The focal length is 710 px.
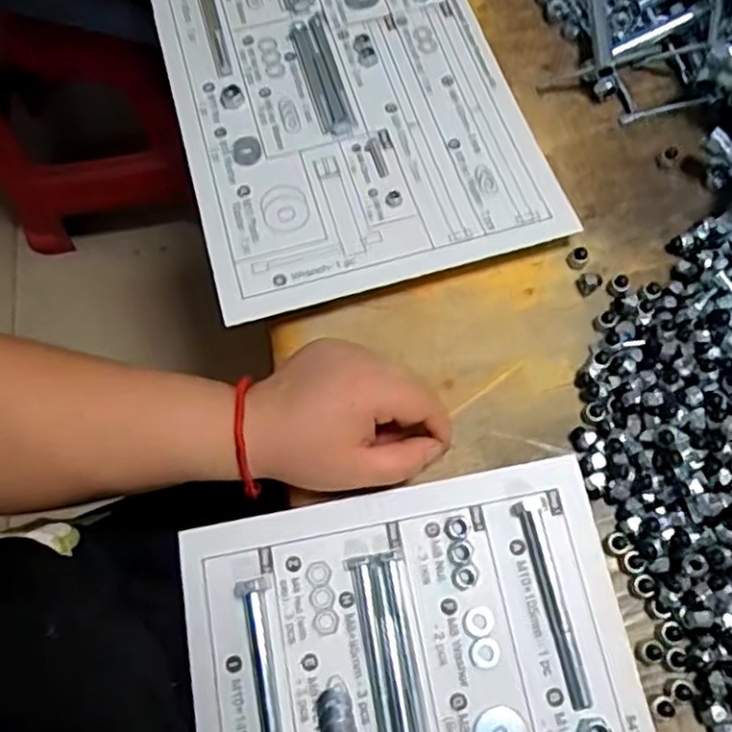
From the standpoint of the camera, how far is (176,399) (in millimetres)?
397

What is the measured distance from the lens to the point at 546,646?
398 mm

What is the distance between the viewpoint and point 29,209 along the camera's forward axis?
1204 mm

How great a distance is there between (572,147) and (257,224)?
9.34 inches

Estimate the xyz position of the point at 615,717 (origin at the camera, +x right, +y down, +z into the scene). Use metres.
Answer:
(0.134, 0.188, 0.384)

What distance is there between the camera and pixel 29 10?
79.2 centimetres

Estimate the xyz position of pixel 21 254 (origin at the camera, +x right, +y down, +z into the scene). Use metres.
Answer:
(-0.655, -0.214, 1.350)

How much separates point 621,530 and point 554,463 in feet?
0.173

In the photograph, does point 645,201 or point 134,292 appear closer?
point 645,201

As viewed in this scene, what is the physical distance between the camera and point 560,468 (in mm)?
424

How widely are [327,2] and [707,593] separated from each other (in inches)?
19.39

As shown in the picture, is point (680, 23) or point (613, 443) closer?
point (613, 443)

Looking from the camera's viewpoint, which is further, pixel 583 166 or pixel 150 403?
pixel 583 166

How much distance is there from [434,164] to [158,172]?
785 mm

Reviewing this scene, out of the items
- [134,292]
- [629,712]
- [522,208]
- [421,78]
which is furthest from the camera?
[134,292]

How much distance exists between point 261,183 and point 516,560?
300mm

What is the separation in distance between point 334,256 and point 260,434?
0.137 m

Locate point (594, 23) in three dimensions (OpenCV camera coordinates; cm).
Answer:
(17.2, -25.9, 52.4)

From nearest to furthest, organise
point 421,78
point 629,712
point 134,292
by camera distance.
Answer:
point 629,712, point 421,78, point 134,292

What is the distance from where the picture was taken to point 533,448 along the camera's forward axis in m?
0.434

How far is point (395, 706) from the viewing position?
1.282ft

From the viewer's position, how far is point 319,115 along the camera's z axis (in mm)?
512

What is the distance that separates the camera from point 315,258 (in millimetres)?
464
